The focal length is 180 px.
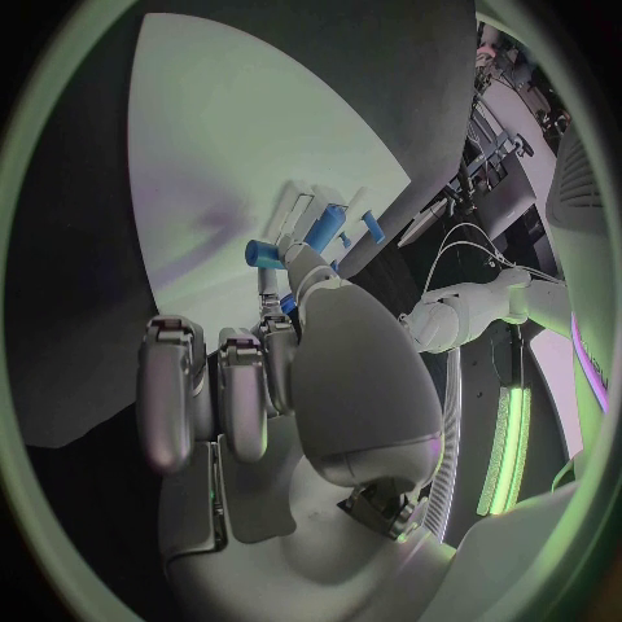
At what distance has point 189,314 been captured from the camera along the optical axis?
0.574ft

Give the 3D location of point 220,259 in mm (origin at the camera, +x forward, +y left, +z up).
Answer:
(147, 78, 37)

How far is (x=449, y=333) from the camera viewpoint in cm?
28.1

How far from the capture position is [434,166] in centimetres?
27.6

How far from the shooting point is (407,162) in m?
0.206

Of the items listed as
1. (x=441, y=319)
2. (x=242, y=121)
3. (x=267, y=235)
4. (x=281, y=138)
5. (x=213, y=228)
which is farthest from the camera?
(x=441, y=319)

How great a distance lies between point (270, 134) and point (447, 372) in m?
3.111

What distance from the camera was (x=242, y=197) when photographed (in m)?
0.110

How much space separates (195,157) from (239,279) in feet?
0.442

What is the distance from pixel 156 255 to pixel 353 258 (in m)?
0.489

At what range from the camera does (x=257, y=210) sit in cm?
12.9

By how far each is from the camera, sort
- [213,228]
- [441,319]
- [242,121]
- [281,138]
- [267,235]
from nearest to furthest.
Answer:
[242,121], [281,138], [213,228], [267,235], [441,319]

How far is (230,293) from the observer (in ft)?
0.678

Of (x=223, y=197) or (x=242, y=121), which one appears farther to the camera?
(x=223, y=197)

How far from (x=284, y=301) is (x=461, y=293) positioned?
1.282 ft

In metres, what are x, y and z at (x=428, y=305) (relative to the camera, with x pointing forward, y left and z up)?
(0.312, -0.255, 0.008)

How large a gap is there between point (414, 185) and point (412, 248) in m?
2.472

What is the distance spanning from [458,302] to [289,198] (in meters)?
0.374

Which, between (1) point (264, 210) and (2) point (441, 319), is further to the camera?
(2) point (441, 319)

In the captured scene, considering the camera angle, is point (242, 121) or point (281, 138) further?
point (281, 138)

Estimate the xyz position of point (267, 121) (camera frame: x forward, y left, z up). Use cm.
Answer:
(7.5, 2.2, 8.5)

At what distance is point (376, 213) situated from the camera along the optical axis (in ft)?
0.932

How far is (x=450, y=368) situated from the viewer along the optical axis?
6.934 feet
